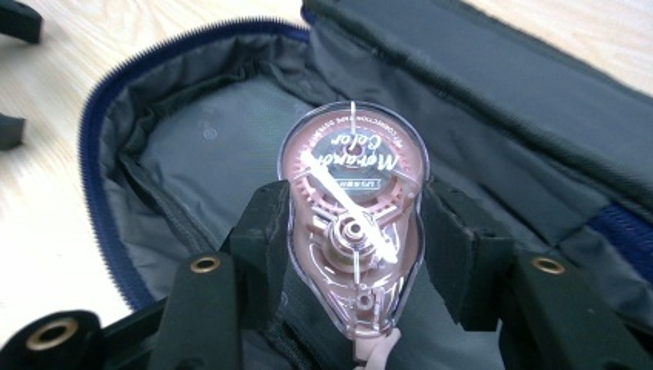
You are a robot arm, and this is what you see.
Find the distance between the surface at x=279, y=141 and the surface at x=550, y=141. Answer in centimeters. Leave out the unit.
11.7
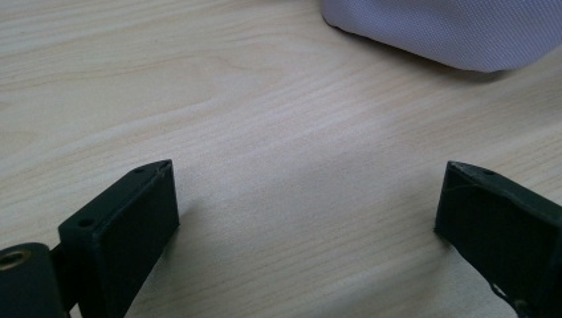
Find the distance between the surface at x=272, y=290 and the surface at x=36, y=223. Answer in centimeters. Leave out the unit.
8.8
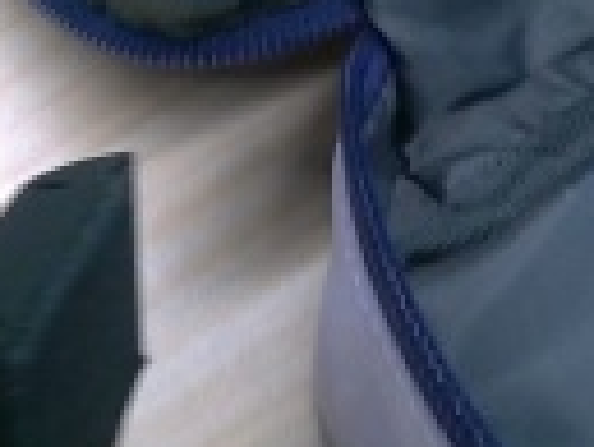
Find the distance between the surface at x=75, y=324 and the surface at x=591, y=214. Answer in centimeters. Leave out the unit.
9.0
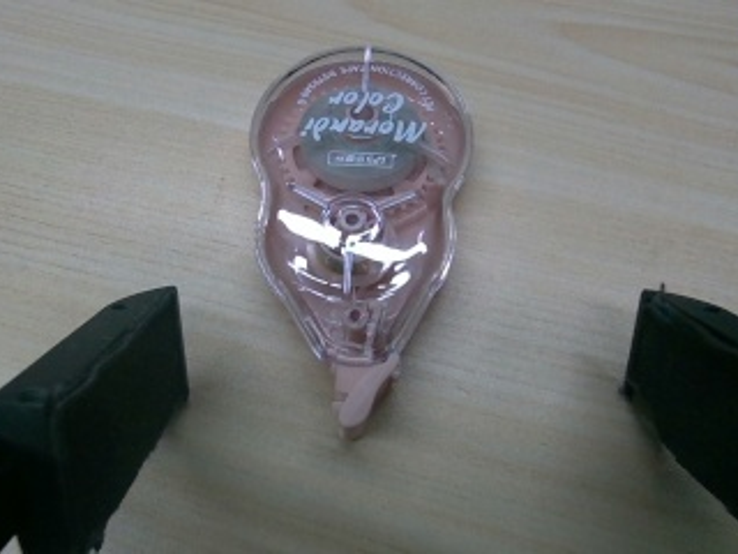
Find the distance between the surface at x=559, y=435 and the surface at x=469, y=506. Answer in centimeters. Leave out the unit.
2.3
